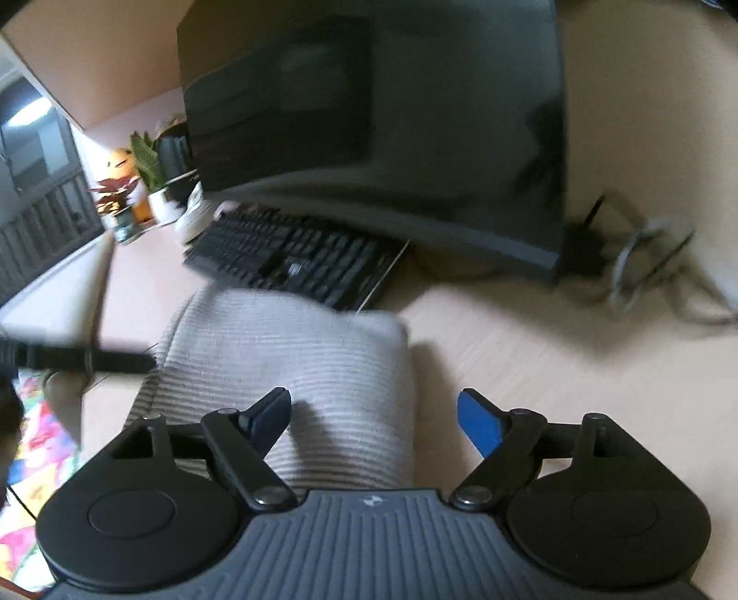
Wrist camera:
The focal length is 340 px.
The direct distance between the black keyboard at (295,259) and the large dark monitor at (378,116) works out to 196 millimetres.
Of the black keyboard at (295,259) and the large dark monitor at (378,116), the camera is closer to the large dark monitor.
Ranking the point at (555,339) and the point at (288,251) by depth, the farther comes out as the point at (288,251).
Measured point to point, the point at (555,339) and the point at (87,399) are 510 millimetres apart.
